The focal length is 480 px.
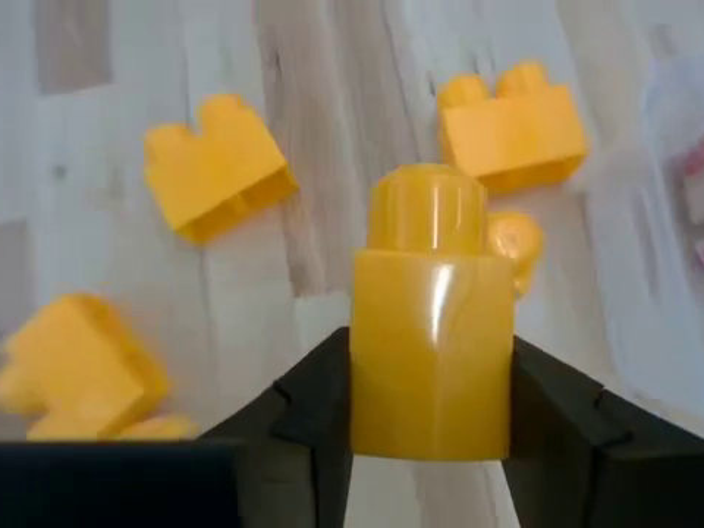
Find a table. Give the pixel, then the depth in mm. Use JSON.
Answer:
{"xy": [239, 330], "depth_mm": 249}

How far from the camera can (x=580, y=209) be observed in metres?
0.244

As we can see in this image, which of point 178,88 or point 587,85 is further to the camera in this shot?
point 178,88

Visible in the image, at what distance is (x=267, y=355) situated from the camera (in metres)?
0.244

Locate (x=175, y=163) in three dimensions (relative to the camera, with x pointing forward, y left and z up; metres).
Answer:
(0.239, 0.086, 0.049)

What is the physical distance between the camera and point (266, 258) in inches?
10.07

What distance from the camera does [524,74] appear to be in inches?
9.13

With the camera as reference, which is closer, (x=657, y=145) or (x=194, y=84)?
(x=657, y=145)

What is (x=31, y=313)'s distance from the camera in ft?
0.861

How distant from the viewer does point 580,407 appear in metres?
0.067

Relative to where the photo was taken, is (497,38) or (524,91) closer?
(524,91)

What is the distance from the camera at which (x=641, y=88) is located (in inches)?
10.01

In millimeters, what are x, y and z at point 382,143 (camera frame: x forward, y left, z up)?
(263, -17, 67)

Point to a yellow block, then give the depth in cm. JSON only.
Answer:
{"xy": [430, 345], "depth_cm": 8.6}

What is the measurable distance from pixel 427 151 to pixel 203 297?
14.3 cm

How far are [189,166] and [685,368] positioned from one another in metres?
0.261

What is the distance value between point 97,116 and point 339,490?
0.280 metres

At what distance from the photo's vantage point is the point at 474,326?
0.286 ft

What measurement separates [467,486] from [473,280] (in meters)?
0.170
